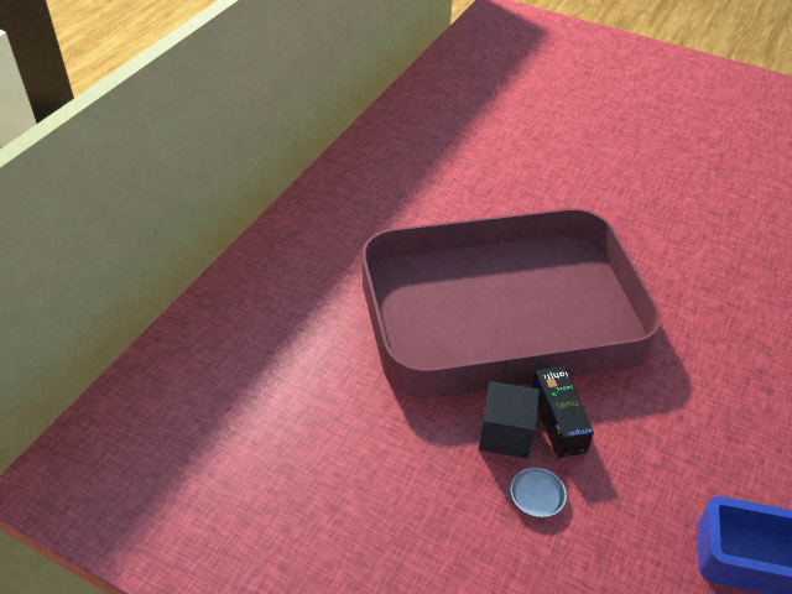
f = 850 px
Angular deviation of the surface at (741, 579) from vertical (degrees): 0
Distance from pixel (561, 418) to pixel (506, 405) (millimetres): 56
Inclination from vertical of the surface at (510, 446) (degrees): 0
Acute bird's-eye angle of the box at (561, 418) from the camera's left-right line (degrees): 78
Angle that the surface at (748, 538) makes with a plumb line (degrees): 90
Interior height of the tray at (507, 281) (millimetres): 42
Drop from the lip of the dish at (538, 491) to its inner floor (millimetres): 7
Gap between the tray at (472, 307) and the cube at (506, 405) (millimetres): 26
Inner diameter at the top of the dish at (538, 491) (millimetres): 50
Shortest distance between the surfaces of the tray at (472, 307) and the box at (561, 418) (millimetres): 11
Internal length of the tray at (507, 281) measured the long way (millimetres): 298
